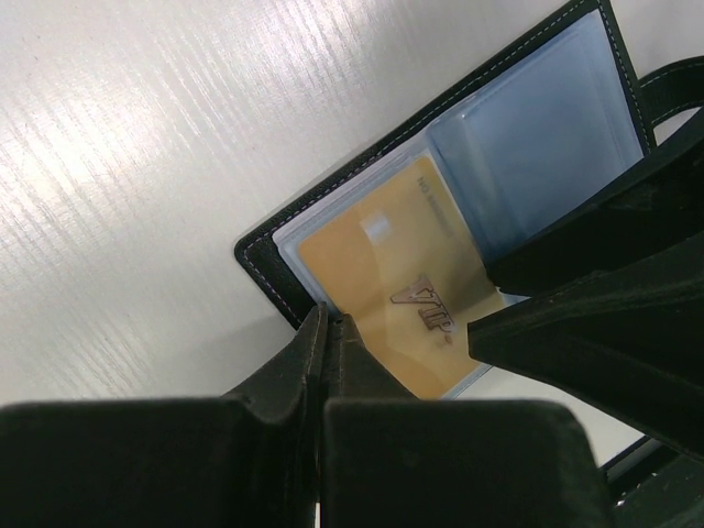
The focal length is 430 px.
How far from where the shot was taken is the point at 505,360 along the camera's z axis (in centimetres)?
13.4

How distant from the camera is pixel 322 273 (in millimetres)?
144

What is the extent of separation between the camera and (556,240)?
0.469 ft

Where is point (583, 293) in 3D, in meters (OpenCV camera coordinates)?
(0.058, 0.006, 0.109)

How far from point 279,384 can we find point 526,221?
119 millimetres

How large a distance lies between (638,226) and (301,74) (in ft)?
0.364

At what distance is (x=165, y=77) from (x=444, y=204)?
0.096m

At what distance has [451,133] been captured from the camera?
14.7cm

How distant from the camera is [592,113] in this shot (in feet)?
0.526

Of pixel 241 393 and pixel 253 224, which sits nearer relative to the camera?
pixel 241 393

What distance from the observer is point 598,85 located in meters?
0.158

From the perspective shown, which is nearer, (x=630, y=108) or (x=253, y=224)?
(x=253, y=224)

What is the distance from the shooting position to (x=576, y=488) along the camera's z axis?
0.029 metres

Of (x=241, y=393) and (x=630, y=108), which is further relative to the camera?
(x=630, y=108)

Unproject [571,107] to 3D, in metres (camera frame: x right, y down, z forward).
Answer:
(0.080, -0.060, 0.157)

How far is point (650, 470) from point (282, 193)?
0.255m

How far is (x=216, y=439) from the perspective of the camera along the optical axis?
35 millimetres
